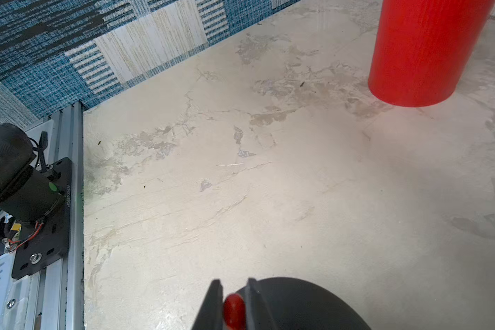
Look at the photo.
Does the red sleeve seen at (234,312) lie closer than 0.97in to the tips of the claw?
Yes
